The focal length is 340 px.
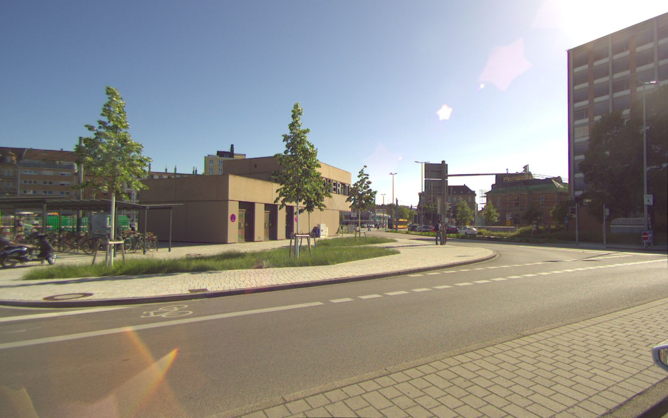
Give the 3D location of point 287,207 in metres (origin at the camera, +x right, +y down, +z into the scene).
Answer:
(-4.40, -0.38, 30.71)

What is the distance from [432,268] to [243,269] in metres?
5.87

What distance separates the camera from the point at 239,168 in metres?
34.3

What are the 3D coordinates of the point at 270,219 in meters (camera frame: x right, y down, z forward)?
(-5.51, 0.64, 28.37)

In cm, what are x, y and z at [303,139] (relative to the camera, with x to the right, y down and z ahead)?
(-133, -278, 1376)

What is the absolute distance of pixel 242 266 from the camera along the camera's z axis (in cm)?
1138

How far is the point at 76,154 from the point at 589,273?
15.9m

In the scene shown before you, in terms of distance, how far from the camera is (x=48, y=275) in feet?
32.8

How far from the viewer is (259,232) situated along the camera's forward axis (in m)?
26.4

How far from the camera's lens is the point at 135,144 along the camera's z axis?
11.5 meters

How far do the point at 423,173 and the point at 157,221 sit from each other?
2054cm

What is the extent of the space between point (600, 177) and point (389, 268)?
4963 cm

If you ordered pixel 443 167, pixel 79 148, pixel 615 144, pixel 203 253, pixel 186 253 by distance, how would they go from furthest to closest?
pixel 615 144 > pixel 443 167 > pixel 203 253 > pixel 186 253 > pixel 79 148

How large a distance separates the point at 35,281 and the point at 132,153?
15.2 feet

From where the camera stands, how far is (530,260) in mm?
13156

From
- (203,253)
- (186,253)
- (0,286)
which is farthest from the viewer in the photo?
(203,253)

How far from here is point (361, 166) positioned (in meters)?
26.8

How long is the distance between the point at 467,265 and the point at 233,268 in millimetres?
7792

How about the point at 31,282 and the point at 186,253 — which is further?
the point at 186,253

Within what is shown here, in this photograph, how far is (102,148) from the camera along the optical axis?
1065 cm

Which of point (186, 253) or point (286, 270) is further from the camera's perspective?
point (186, 253)

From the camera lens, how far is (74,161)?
11.2 m
